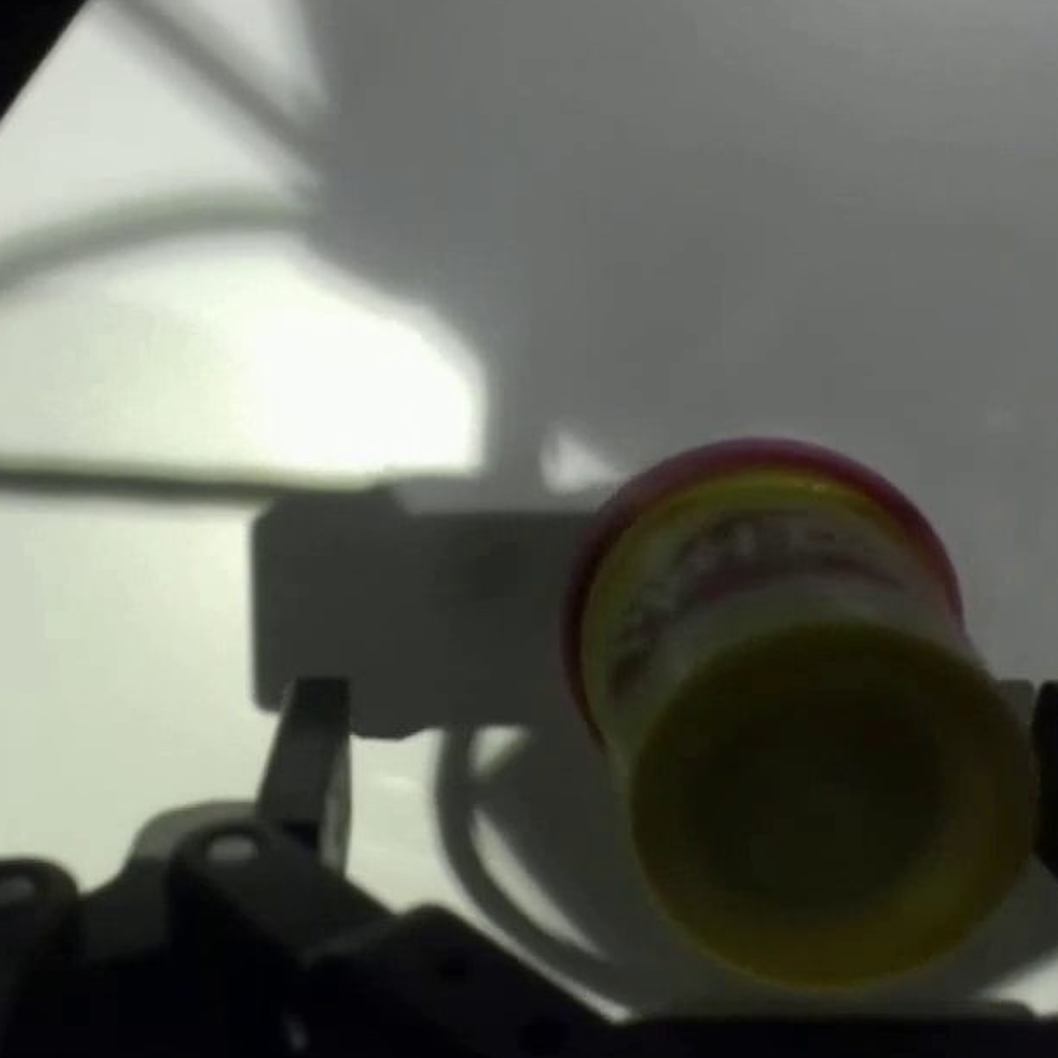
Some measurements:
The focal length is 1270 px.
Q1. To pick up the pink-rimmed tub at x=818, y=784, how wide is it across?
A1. 3.6 cm

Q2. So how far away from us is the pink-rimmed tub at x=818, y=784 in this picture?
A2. 12.1 cm

